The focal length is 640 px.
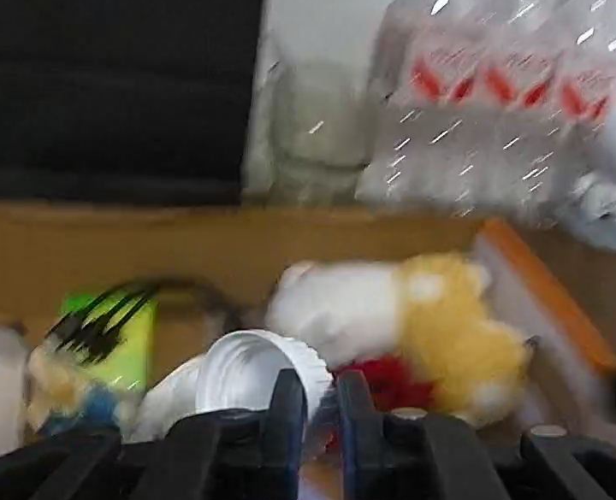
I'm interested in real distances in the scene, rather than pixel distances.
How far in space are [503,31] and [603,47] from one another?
93mm

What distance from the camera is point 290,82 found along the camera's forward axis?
45.1 centimetres

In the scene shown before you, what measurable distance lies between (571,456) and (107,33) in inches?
12.05

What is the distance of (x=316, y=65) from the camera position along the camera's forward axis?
0.461m

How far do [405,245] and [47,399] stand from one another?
0.697 ft

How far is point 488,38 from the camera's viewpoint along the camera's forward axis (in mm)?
426

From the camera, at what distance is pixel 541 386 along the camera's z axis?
309mm

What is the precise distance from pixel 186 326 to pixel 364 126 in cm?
20.9

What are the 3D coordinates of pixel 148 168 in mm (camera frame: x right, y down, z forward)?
(-92, -46, 359)

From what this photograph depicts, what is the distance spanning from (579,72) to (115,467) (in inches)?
18.22

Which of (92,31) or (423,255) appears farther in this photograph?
(423,255)

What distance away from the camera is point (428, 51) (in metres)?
0.414

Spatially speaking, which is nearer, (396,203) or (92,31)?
(92,31)

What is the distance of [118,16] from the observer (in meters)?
0.308

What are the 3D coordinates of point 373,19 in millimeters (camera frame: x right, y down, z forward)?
(48, -171, 449)

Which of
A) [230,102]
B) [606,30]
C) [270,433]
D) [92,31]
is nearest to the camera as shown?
[270,433]

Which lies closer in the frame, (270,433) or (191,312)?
(270,433)

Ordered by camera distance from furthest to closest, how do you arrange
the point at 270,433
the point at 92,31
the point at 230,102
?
the point at 230,102 > the point at 92,31 > the point at 270,433

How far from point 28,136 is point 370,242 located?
20.4 cm

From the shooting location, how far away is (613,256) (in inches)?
20.14

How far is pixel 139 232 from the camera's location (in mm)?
324

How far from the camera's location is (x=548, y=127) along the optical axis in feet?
1.541

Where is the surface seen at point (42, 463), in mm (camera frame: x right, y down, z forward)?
(-39, 31, 84)
